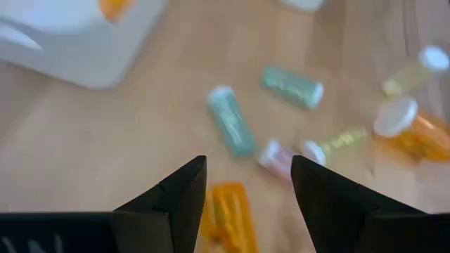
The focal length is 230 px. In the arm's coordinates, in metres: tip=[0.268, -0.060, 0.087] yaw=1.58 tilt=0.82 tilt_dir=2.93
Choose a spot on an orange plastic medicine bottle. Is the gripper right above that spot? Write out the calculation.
Orange plastic medicine bottle: pixel (226, 218)
Going straight down, the gripper lands at: (219, 194)
Offset right in the image ~ 0.007 m
Offset up in the image ~ -0.017 m
Image right, in the arm's axes = (cos(yaw), sin(yaw)) = (cos(1.58), sin(1.58)) = (-0.009, 1.000)
Image up, in the arm's axes = (-sin(yaw), cos(yaw)) = (-1.000, -0.009)
Move = offset right * image right + offset up * image up = 0.007 * (-0.009, 1.000) + (-0.017) * (-1.000, -0.009) = (0.017, 0.007) m
New position = tip + move = (0.268, -0.060) + (0.017, 0.007) = (0.285, -0.053) m
Distance to move = sqrt(0.017**2 + 0.007**2) = 0.018 m
Lined up (within 0.02 m)? 0.018 < 0.02, so yes
